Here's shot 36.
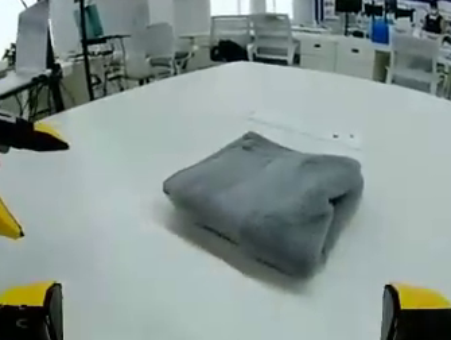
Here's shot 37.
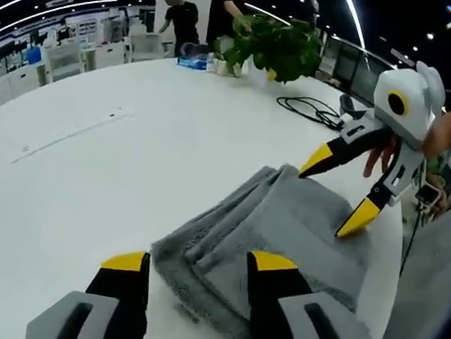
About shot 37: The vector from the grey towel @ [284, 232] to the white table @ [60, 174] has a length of 28.7 cm.
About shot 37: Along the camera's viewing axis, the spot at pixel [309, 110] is 57.9 cm out.
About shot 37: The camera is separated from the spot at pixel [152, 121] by 33.5 cm.
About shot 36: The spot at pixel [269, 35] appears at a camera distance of 278.9 cm.
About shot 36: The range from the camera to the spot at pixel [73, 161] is 46.6 cm.
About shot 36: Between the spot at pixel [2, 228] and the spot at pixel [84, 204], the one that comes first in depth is the spot at pixel [2, 228].
